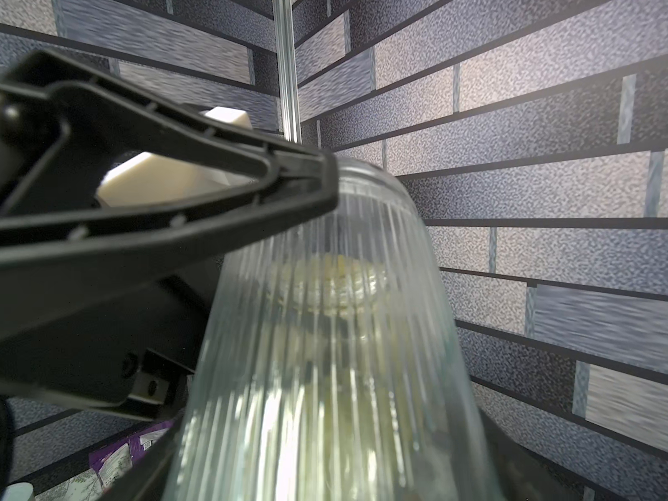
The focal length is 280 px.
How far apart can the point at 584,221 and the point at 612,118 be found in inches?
4.77

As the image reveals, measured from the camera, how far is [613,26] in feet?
1.15

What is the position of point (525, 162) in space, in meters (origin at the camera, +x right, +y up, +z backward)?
(0.287, 0.123, -0.428)

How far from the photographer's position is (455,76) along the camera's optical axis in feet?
1.58

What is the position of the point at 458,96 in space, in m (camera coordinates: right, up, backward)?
(0.211, 0.243, -0.482)

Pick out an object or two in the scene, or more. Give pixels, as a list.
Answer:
- jar (336, 347)

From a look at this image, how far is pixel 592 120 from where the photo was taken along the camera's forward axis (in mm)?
371

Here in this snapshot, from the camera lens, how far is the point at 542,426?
0.45 m

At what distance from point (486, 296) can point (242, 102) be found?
675mm

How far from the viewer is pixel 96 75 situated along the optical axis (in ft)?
0.22

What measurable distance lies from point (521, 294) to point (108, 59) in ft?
2.68

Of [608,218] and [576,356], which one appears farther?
[576,356]

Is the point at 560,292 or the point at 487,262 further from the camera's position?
the point at 487,262

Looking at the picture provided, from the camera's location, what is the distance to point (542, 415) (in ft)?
1.48

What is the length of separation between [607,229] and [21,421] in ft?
3.13

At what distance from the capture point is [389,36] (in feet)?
1.82

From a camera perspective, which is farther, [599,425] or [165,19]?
[165,19]

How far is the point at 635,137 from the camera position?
0.35 meters
